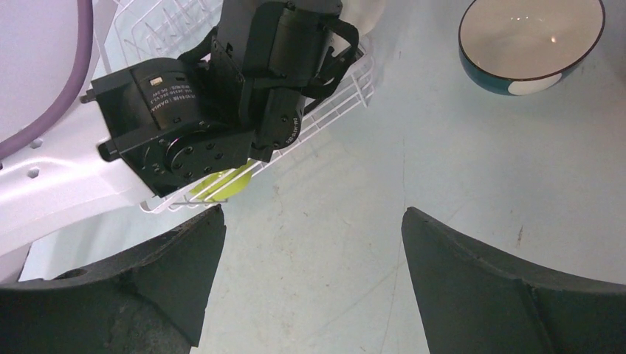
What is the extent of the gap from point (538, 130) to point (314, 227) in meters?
0.265

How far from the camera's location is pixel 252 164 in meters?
0.396

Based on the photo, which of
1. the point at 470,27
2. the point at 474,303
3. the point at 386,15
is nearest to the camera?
the point at 474,303

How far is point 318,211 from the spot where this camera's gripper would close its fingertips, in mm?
247

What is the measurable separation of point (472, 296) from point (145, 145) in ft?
0.583

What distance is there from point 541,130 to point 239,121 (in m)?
0.301

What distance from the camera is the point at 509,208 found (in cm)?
31.7

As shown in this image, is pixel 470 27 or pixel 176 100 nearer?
pixel 176 100

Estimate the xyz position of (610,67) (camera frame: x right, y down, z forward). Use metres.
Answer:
(0.290, -0.108, 0.311)

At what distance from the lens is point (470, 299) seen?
84 mm

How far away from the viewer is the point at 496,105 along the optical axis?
1.127 ft

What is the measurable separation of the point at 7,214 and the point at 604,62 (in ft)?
1.634

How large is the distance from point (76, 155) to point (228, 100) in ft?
0.314

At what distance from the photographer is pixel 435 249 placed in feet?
0.354

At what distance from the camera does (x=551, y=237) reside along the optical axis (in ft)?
0.980

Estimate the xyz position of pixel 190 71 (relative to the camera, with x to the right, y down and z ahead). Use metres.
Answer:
(-0.086, -0.073, 0.217)

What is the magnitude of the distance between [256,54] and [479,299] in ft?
0.581

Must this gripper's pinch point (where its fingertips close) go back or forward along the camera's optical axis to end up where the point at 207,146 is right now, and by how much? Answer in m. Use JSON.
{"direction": "forward", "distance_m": 0.057}

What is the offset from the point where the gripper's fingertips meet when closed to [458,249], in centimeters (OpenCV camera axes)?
(4.3, 0.4, -5.7)

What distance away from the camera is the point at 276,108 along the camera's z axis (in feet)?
0.758

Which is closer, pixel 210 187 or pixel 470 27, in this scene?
pixel 470 27

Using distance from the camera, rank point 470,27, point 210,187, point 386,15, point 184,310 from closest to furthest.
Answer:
point 184,310 < point 470,27 < point 210,187 < point 386,15

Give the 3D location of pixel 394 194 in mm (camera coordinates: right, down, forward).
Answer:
(90, 20, 364)

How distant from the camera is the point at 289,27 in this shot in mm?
189

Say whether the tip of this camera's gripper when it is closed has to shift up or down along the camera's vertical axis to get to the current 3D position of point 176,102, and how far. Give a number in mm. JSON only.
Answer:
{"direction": "up", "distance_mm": 63}

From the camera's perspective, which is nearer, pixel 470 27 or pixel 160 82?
pixel 160 82

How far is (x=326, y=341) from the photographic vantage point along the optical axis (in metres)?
0.356
